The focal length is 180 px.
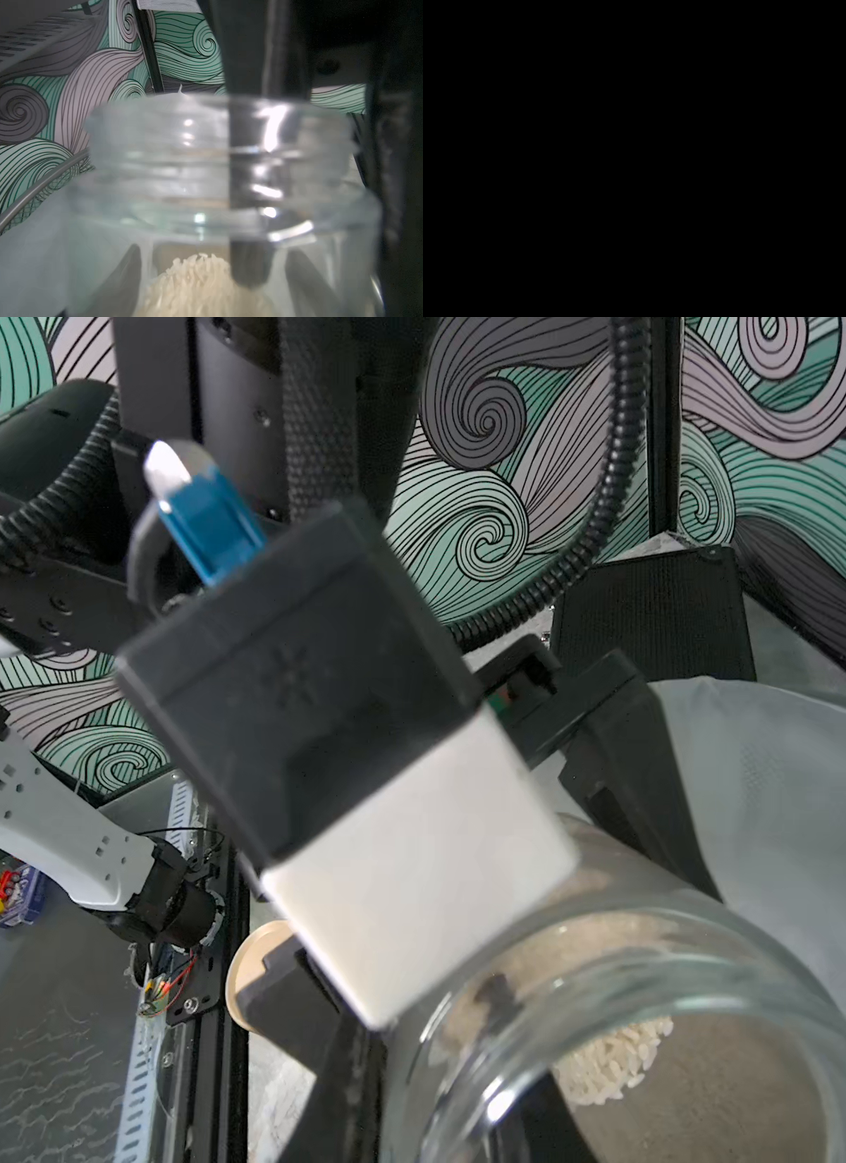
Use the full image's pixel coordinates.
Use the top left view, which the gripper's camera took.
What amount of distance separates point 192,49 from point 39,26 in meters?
0.489

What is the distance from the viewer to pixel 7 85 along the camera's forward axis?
0.301m

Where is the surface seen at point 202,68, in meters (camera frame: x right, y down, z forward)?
(-0.032, -0.310, 0.661)

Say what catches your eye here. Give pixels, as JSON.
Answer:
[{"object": "jar", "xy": [206, 164]}]

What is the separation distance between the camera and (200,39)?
0.597 m

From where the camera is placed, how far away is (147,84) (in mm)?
691

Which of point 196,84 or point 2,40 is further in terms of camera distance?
point 196,84

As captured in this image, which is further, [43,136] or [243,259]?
[43,136]

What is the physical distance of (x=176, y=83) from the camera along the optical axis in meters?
0.726

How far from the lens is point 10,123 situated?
1.022ft

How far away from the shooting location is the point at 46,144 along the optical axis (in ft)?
1.219

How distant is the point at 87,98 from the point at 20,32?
0.293 metres

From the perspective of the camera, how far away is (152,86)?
0.727 metres

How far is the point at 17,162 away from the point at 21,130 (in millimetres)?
56

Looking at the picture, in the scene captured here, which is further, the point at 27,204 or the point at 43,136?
the point at 43,136

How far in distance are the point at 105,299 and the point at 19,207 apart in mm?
145

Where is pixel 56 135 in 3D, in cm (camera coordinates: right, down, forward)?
(-34.4, -4.8, 39.0)

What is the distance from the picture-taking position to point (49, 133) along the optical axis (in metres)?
0.376
